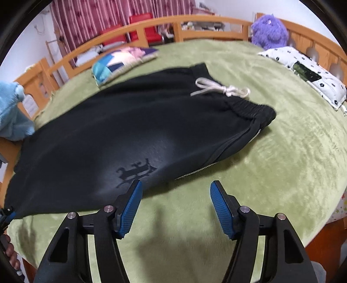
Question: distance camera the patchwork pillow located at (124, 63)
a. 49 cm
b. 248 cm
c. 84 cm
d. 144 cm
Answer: a

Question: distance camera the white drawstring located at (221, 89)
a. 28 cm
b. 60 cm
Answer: a

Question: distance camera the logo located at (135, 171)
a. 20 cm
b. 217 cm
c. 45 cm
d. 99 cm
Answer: a

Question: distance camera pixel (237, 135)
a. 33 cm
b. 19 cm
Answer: b

